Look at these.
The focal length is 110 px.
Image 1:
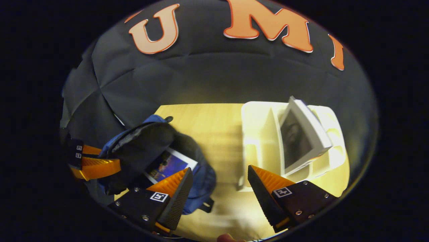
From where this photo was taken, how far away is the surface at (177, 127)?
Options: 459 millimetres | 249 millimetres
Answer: 459 millimetres
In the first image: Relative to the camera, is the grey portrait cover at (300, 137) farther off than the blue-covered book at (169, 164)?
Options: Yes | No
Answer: No
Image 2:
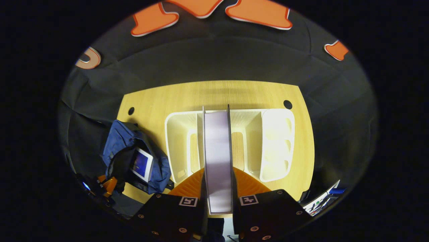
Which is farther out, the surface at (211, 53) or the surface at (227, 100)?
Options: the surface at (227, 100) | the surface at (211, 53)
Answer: the surface at (227, 100)
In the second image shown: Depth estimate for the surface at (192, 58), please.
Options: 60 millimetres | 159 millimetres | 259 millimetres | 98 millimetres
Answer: 259 millimetres
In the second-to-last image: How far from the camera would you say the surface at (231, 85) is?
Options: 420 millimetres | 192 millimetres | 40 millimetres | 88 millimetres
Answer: 420 millimetres
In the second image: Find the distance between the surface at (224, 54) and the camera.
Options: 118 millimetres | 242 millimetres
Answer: 242 millimetres
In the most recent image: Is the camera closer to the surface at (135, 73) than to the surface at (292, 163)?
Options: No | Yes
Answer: Yes
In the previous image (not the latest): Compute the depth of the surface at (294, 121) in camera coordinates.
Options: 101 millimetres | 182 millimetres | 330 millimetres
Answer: 182 millimetres
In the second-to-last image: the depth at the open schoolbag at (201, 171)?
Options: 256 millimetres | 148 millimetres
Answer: 256 millimetres
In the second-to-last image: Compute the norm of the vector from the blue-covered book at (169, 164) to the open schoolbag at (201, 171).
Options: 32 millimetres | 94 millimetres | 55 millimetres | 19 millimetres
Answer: 94 millimetres
